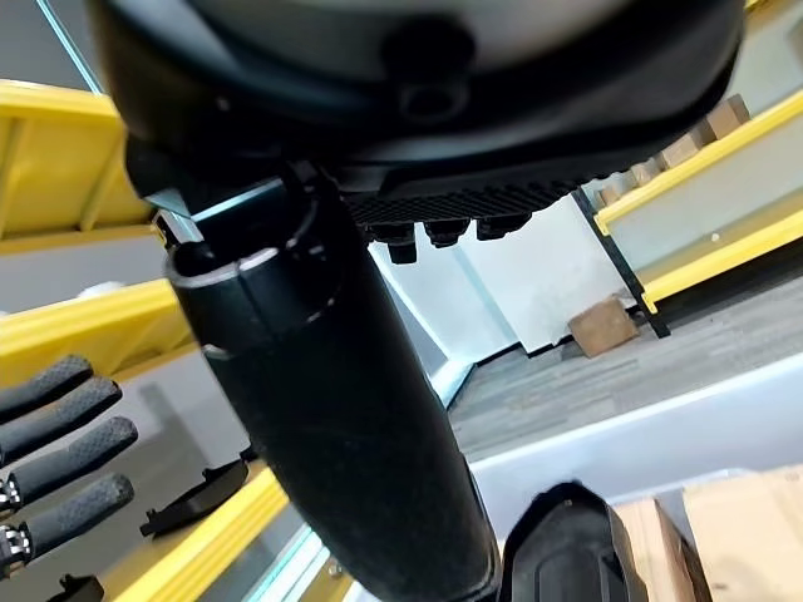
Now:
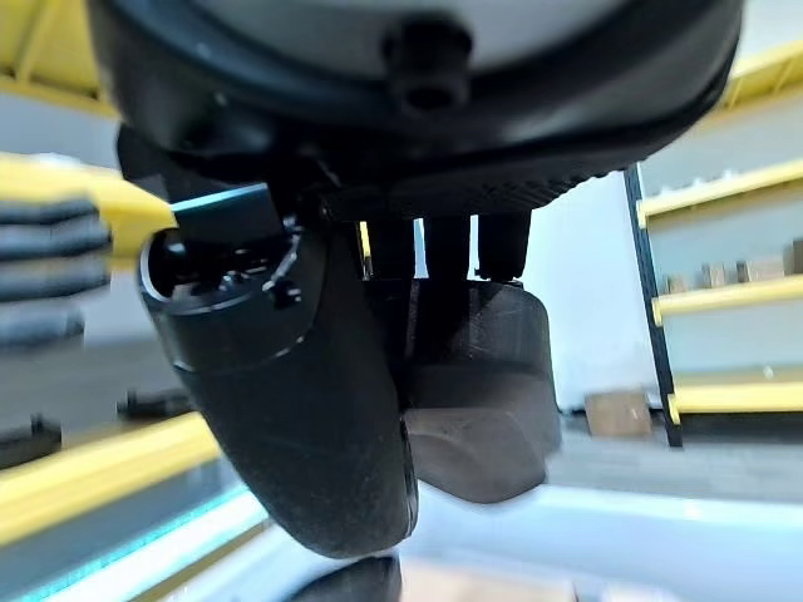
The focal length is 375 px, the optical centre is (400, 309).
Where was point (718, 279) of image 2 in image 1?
[642, 176]
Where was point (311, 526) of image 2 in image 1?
on the gripper
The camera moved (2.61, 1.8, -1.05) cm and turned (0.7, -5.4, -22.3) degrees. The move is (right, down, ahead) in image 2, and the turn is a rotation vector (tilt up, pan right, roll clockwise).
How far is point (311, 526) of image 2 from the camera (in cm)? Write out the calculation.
Match in image 1: it moves with the camera, so can't triangulate
Estimated depth ≈ 8.2 cm
